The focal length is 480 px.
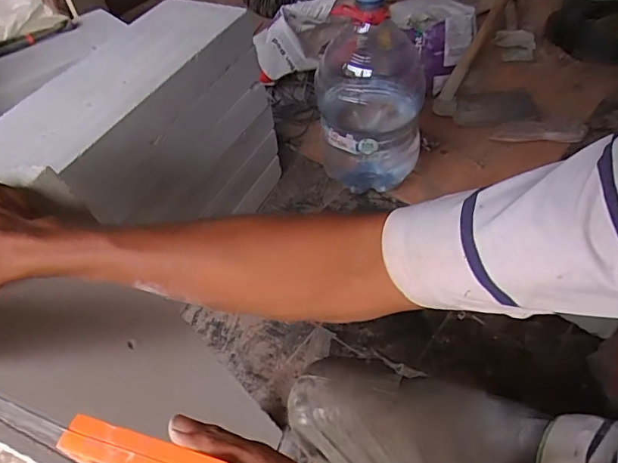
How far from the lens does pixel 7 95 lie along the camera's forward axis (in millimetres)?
1068

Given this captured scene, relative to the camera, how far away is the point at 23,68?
108.3cm

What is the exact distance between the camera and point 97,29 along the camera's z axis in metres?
1.11

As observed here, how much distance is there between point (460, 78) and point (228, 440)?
52.95 inches

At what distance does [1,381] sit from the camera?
0.43 meters

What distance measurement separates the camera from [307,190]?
1.23m

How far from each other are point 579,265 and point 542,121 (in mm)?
1212

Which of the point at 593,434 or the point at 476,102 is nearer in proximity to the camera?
the point at 593,434

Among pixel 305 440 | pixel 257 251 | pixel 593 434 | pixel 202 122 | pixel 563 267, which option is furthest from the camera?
pixel 202 122

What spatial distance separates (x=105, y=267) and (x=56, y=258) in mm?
36

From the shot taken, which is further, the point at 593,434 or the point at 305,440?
the point at 305,440

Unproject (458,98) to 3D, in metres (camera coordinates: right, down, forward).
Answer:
(0.443, -0.396, 1.411)

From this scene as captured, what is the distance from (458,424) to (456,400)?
2.9 centimetres

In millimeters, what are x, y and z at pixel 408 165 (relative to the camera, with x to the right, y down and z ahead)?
(251, -165, 1198)

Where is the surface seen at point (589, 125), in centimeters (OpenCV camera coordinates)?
(76.4, -28.8, 128.0)

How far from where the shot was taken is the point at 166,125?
0.83 meters

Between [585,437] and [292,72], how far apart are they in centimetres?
125.5

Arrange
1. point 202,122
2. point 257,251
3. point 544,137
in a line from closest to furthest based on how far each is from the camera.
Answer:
point 257,251 → point 202,122 → point 544,137

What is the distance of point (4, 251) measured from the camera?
0.36m

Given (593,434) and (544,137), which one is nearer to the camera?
(593,434)

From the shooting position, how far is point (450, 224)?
29.6cm

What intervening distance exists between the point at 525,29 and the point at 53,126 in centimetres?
152.3

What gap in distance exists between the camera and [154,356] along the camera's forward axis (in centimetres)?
77.9
